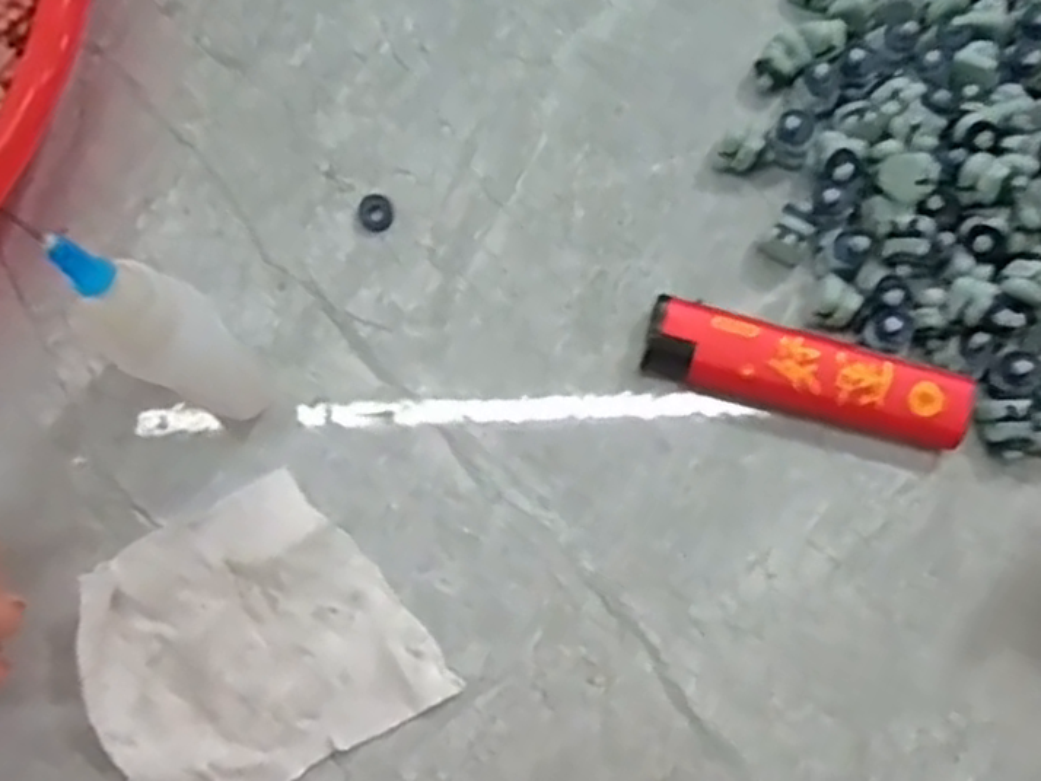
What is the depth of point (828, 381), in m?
0.23
